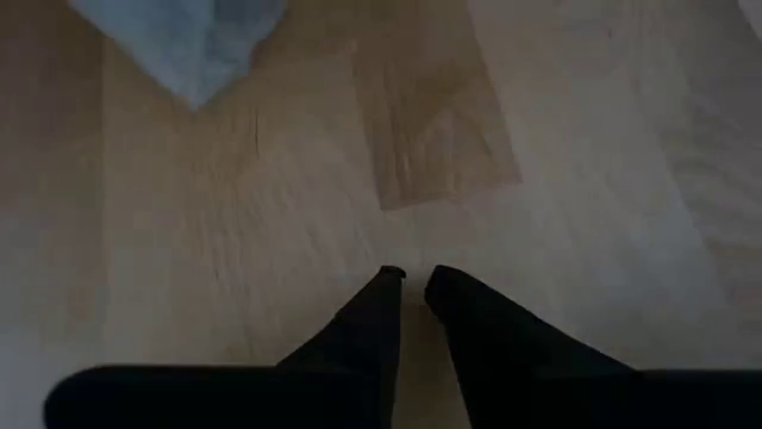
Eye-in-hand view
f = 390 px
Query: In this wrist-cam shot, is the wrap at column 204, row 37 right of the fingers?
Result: no
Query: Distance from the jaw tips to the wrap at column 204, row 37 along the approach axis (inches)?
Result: 1.7
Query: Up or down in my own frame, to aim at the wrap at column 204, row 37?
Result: up
